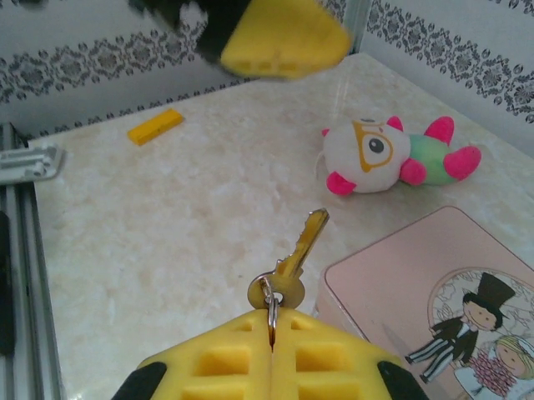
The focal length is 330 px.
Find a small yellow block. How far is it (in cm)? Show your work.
Location: (156, 126)
Endpoints: (130, 140), (178, 113)
Size in pixels = √((178 - 130)² + (140 - 113)²) = 55 px
Physical size ≈ 9.4 cm
Distance = focal length · physical size / size in pixels = 330 · 9.4 / 55 = 56.4 cm
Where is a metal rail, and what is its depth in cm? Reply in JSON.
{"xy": [25, 162], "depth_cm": 46.5}
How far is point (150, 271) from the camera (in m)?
0.382
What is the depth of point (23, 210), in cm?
44.0
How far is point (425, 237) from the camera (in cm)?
31.6
